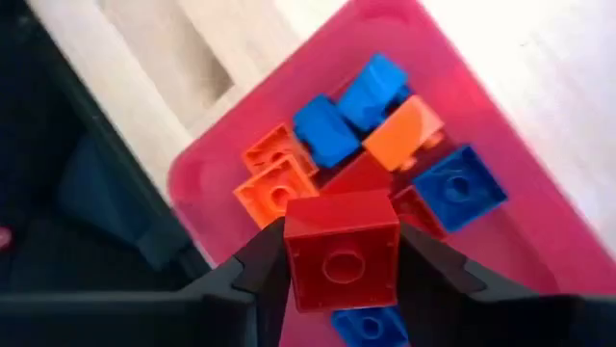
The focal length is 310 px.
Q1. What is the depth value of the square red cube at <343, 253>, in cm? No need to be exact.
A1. ~9 cm

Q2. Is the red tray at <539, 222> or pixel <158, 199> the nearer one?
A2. the red tray at <539, 222>

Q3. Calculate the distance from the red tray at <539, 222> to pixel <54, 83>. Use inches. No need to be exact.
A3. ~13 in

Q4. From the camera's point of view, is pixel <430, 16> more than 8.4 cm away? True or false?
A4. true

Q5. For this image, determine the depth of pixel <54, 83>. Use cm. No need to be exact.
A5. ~23 cm

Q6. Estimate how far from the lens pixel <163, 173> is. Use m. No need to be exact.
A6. ~0.21 m

